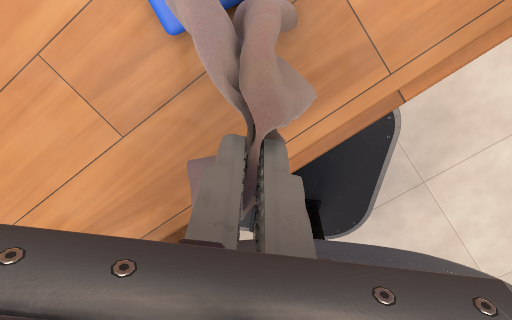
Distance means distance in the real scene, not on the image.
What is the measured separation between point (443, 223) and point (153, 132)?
4.155 ft

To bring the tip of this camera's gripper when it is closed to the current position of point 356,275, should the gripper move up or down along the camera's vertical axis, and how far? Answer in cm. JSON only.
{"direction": "down", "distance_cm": 2.6}

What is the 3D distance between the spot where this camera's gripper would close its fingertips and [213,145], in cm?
23.3

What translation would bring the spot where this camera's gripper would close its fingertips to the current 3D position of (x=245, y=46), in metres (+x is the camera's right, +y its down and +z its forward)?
(-0.004, -0.058, 0.027)

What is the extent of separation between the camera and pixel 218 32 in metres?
0.187

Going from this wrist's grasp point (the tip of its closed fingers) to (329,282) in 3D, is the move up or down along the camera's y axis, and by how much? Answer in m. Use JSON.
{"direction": "down", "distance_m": 0.026}

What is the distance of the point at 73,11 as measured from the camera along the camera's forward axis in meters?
0.328

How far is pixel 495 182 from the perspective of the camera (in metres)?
1.246

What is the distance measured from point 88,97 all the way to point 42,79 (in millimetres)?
45

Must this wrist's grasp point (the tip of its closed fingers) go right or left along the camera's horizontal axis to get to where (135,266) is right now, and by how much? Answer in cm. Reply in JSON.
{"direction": "left", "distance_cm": 2.1}

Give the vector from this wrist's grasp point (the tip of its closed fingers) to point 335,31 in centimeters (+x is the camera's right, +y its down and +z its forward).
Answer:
(7.5, -11.6, 17.0)

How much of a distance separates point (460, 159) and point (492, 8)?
100.8cm

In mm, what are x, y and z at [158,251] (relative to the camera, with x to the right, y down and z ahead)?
(-20, 18, 73)

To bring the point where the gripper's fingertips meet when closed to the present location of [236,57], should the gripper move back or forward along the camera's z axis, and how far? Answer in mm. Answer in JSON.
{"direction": "forward", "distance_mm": 75}

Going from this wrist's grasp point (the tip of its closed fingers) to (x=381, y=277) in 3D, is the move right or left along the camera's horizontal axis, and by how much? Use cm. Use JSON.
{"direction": "right", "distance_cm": 2.8}

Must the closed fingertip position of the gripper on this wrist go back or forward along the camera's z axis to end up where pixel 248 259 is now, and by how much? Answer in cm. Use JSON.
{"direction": "back", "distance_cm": 8.9}

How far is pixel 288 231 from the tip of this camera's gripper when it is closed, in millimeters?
65

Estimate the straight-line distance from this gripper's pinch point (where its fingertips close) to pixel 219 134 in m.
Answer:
0.226

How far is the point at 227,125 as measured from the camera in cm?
38.0

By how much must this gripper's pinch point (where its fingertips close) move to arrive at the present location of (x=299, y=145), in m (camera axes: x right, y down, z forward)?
(0.049, -0.014, 0.227)
